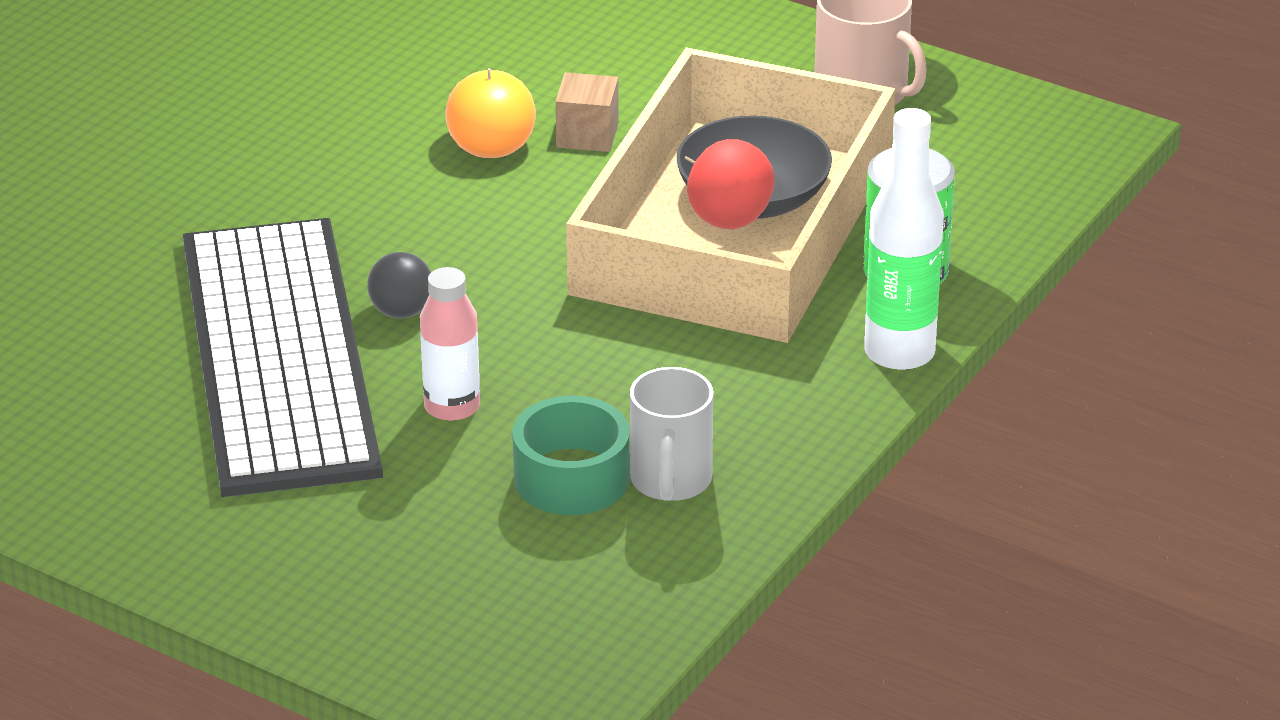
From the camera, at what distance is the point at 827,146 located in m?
3.082

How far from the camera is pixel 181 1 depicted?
3.367 metres

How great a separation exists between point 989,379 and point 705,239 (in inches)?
54.69

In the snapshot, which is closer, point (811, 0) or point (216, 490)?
point (216, 490)

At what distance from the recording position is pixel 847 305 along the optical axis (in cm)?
296.5

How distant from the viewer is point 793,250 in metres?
2.900

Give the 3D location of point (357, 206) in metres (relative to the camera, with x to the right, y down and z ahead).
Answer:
(-0.252, -0.137, 3.085)

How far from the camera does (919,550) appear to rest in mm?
4101

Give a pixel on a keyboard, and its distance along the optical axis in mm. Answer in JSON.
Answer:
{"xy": [279, 358], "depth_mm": 2883}

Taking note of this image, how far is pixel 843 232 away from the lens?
3.029 m

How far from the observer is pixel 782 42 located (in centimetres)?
330.5

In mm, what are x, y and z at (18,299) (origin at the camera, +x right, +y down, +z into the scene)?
(-535, -52, 2974)

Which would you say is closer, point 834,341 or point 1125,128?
point 834,341

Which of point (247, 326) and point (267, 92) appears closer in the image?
point (247, 326)

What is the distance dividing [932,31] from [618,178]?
82.27 inches

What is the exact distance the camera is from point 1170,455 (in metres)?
4.244

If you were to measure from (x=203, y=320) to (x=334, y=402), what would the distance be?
6.48 inches

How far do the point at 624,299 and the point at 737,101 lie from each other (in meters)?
0.292
